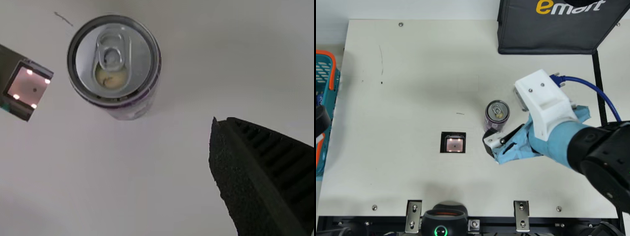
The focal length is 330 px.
Is the spot at pixel (255, 187) at a shallower depth than the spot at pixel (199, 59)?
yes
Let me know the depth of the lit scanner near (18, 84). [centimeters] Digits only.
33.2
nearer the camera? the spot at pixel (233, 1) or the can near (114, 66)
can near (114, 66)
How far does the camera sit from the spot at pixel (145, 66) in centimeters? Digits only.
19.6
What's the camera depth reading for the spot at pixel (216, 1) in centimeters? Digits only.
34.9
I need the actual distance from the lit scanner near (18, 84) to the can near (114, 66), not the on-screen one. [centimeters] Digits only.
18.1
How much distance lies between the spot at pixel (255, 187) and the spot at pixel (199, 59), point to point in centimeters? Digits only.
27.4
